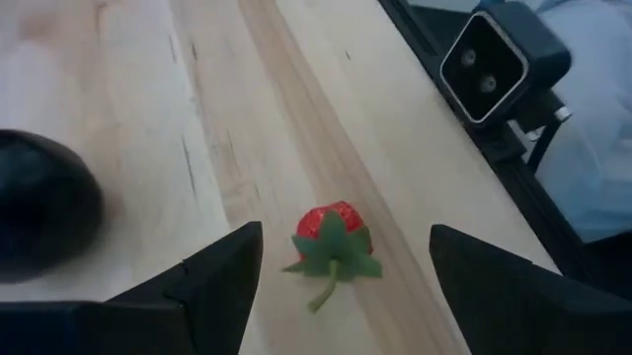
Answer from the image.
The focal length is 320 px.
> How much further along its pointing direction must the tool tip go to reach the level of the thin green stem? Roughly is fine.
approximately 16 millimetres
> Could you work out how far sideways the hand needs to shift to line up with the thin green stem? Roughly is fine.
left by 12 millimetres
